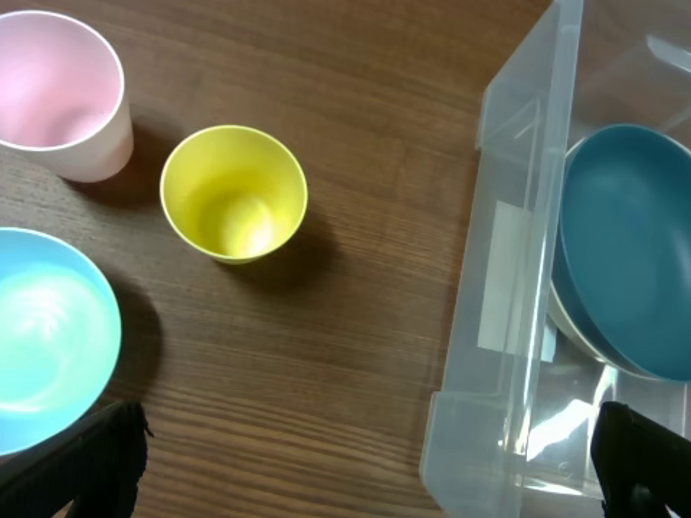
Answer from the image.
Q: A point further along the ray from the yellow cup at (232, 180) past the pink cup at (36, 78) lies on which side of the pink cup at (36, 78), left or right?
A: Left
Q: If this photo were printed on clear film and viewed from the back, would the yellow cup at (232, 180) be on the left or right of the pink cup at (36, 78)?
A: Left
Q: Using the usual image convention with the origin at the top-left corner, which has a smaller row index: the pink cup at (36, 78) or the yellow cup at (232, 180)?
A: The pink cup
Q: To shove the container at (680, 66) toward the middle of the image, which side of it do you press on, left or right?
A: Right
